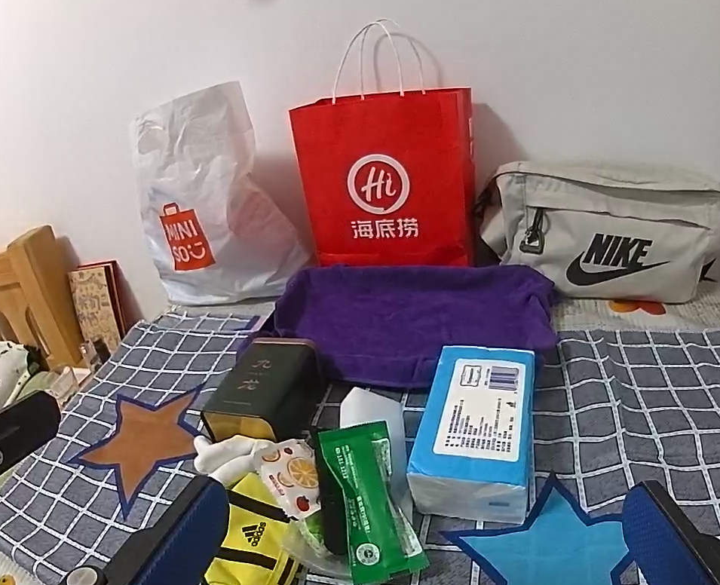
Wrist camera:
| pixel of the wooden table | wooden table not visible |
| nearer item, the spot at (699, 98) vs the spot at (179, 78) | the spot at (699, 98) |
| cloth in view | 1 |
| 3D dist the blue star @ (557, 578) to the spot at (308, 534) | 18 centimetres |
